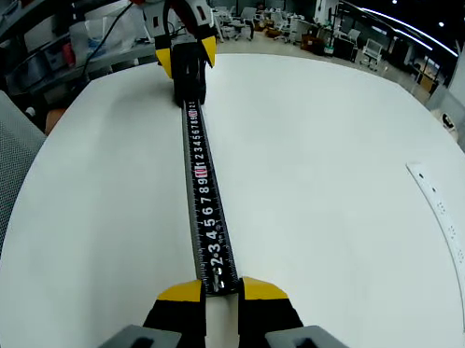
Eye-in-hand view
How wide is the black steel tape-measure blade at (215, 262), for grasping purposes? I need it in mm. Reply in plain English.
In reality, the black steel tape-measure blade at (215, 262) is 24 mm wide.

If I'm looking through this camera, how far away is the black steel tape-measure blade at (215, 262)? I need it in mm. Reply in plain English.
Seen from the camera, the black steel tape-measure blade at (215, 262) lies at a depth of 124 mm.

